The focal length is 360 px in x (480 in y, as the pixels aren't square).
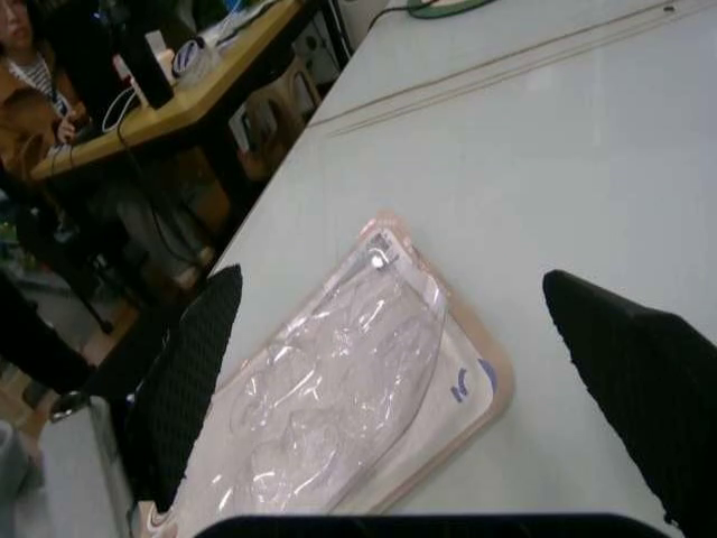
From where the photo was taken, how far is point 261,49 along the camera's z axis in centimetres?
100.6

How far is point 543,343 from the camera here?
14.8cm

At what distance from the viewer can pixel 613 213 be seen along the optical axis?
0.170 m

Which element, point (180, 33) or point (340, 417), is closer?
point (340, 417)

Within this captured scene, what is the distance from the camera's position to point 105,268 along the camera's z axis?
1.650 m

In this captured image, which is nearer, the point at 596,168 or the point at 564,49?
the point at 596,168

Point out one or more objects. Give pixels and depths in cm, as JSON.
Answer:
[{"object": "packet", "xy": [342, 414], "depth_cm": 16.0}]

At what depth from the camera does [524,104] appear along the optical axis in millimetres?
248

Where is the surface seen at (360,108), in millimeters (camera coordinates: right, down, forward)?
(3, -123, 359)

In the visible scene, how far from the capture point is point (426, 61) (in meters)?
0.357

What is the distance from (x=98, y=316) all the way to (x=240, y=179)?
1557 mm

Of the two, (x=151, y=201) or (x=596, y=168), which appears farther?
(x=151, y=201)

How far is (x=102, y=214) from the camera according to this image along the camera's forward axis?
1521 mm

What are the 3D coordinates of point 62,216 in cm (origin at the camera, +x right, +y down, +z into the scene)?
(-118.5, -17.1, 144.2)

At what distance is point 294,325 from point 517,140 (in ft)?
0.535

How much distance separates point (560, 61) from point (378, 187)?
149 millimetres

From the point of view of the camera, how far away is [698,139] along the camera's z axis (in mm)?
174

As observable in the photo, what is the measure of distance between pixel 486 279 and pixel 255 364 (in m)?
0.127
